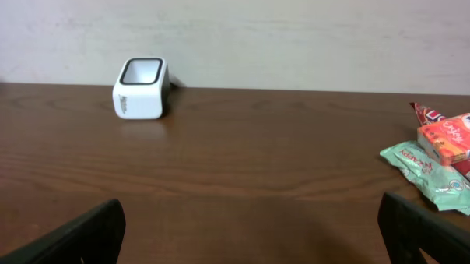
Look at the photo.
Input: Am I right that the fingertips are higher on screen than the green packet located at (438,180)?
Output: No.
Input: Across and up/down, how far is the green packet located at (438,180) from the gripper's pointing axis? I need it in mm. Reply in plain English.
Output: In the gripper frame, pointing the fingers straight at the green packet located at (438,180) calls for a shift of 240 mm right and 120 mm down.
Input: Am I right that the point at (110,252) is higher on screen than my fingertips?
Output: No.
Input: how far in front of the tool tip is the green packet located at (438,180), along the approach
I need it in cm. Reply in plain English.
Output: Only counting the approach direction, the green packet located at (438,180) is forward of the fingertip plane by 18.9 cm.
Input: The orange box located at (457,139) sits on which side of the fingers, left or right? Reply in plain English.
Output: For alignment with the orange box located at (457,139), the direction of travel is right.
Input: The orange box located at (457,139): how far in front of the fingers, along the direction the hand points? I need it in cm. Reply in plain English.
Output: To be level with the orange box located at (457,139), the gripper must still advance 21.4 cm.
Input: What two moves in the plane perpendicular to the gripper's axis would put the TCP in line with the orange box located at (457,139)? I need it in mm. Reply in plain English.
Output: The alignment correction needed for the orange box located at (457,139) in the gripper's own frame is 267 mm right and 75 mm down.
